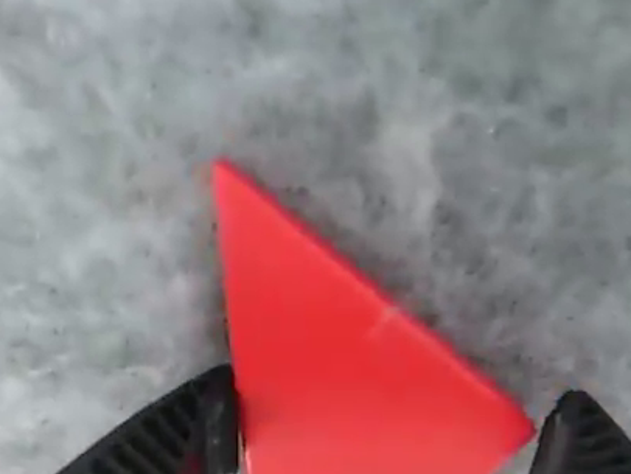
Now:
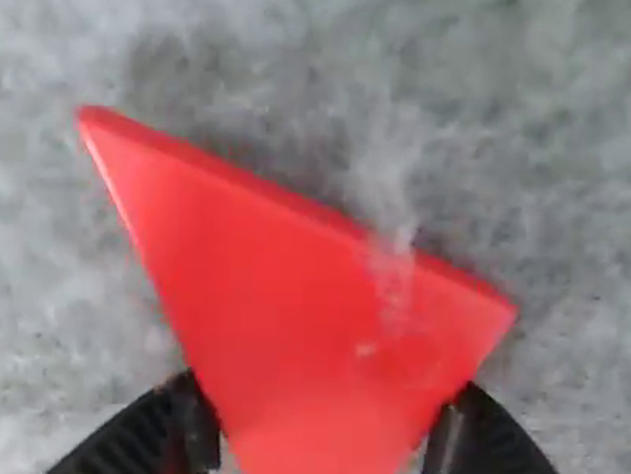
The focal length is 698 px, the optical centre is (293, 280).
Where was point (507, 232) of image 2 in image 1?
[523, 212]
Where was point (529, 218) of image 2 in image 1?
[544, 199]
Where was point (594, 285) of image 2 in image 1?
[603, 270]
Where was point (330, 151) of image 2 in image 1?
[359, 123]
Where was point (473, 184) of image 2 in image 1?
[492, 161]
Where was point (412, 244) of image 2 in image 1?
[430, 218]
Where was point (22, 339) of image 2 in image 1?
[37, 294]
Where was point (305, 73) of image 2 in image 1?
[339, 42]
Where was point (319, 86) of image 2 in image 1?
[352, 55]
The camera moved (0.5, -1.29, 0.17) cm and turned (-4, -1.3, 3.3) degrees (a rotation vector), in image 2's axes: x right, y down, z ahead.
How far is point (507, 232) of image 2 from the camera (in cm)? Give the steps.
Match in image 1: (523, 212)
Lens distortion: small
With the camera's turn undone = (523, 212) rotated by (4, 1.3, -3.3) degrees = (537, 148)
Parallax in y = 148 − 232 = -84 px
Pixels from centre = 148 − 280 = -132 px
Depth = (focal length × move down − pixels from centre × move ahead) / parallax = (698 × (-1.29) − (-132) × 0.17) / (-84) = (-900.42 − (-22.44)) / (-84) = -877.98 / (-84) = 10.5 cm
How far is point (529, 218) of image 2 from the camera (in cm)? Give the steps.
Match in image 1: (544, 199)
Lens distortion: small
With the camera's turn undone = (544, 199) rotated by (4, 1.3, -3.3) degrees = (558, 133)
Parallax in y = 133 − 218 = -85 px
Pixels from centre = 133 − 280 = -147 px
Depth = (focal length × move down − pixels from centre × move ahead) / parallax = (698 × (-1.29) − (-147) × 0.17) / (-85) = (-900.42 − (-24.99)) / (-85) = -875.43 / (-85) = 10.3 cm
